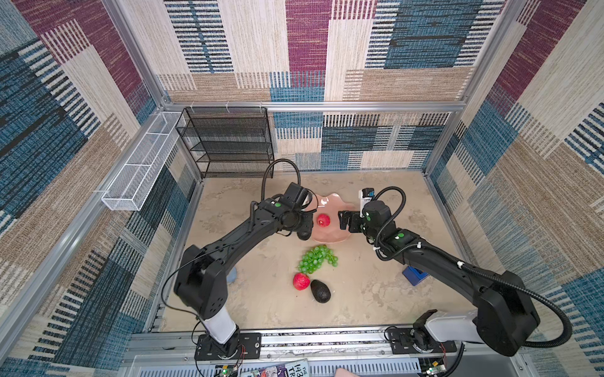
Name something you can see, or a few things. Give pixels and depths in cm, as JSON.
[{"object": "green fake grape bunch", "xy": [313, 259], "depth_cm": 89.0}, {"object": "black wire shelf rack", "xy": [222, 145], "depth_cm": 114.1}]
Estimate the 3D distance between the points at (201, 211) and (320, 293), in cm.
66.4
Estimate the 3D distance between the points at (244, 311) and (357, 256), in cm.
45.8
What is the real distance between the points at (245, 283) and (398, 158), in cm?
93.2
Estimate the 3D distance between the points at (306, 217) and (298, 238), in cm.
10.9
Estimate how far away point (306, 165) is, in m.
1.238
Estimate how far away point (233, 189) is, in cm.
117.6
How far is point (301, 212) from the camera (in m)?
0.740
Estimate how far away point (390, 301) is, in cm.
83.5
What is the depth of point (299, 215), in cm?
73.2
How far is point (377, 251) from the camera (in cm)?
63.3
